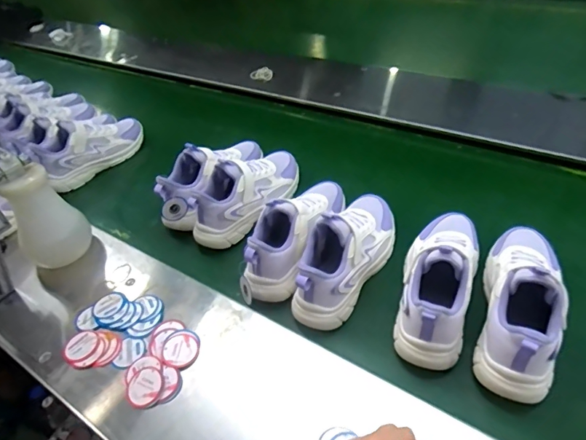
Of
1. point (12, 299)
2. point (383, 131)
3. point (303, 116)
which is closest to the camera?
point (12, 299)

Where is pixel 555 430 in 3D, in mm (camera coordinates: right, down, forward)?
(297, 239, 482)

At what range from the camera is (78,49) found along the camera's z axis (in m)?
1.613

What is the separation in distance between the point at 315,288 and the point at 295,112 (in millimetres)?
630

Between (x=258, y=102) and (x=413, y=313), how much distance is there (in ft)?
2.498

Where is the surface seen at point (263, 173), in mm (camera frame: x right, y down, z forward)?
(-54, -85, 762)

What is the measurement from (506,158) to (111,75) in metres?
1.228

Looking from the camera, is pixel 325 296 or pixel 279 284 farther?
pixel 279 284

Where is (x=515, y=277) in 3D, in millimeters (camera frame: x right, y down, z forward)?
(261, 67, 499)

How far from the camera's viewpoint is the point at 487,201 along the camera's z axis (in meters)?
0.732

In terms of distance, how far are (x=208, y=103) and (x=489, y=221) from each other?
787 mm

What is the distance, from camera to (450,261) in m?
0.519

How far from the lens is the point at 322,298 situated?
56.7 centimetres

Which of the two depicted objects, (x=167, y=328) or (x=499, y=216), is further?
(x=499, y=216)

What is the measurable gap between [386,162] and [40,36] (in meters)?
1.463

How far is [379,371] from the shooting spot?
0.556 meters

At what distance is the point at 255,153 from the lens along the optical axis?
86.2 centimetres

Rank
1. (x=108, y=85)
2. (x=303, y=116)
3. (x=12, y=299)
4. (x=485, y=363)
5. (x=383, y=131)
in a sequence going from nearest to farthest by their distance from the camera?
1. (x=485, y=363)
2. (x=12, y=299)
3. (x=383, y=131)
4. (x=303, y=116)
5. (x=108, y=85)

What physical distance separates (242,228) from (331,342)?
259 mm

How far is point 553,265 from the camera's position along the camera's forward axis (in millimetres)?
586

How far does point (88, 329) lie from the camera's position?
60.0 centimetres

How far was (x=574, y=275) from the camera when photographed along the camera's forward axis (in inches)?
24.05

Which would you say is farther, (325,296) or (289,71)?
(289,71)
